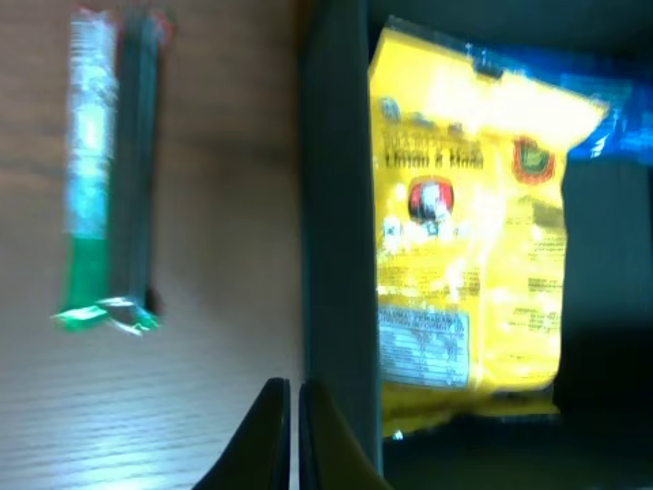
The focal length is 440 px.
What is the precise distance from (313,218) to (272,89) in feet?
0.221

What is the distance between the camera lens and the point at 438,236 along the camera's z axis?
0.615ft

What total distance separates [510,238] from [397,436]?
9.9cm

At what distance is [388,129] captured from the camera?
19.2cm

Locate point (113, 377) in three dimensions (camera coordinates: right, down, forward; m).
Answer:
(-0.093, 0.058, 0.185)

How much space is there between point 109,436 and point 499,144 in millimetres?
218

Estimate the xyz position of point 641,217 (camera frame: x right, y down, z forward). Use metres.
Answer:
(0.171, -0.015, 0.254)

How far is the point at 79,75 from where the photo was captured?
0.549 ft

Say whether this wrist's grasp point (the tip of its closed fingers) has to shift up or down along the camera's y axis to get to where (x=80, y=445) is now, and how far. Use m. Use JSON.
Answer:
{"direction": "down", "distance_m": 0.052}

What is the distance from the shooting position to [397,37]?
191 mm

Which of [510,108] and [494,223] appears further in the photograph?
[510,108]

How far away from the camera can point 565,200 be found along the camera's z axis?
24.2cm

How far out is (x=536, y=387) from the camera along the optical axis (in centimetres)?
21.3

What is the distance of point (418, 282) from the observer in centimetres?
18.6

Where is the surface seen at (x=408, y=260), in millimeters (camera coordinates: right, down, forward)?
(33, 7, 185)

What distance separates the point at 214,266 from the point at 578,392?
198 millimetres

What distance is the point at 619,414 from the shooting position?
0.231m

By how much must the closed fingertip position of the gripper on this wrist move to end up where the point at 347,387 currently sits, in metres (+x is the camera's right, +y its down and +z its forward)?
(0.015, 0.013, 0.052)

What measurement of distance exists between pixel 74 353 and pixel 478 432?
0.603ft

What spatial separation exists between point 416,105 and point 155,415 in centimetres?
18.0

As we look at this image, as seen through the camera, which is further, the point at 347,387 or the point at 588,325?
the point at 588,325

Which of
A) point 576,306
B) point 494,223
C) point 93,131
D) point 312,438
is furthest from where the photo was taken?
point 576,306

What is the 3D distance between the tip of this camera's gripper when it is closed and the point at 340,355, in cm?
6.3

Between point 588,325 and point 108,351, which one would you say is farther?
point 588,325

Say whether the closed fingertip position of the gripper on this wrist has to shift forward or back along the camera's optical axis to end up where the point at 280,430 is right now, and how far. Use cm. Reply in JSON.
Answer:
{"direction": "back", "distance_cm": 2.5}

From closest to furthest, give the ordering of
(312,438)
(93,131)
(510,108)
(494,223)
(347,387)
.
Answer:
(312,438) → (347,387) → (93,131) → (494,223) → (510,108)

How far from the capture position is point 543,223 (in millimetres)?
205
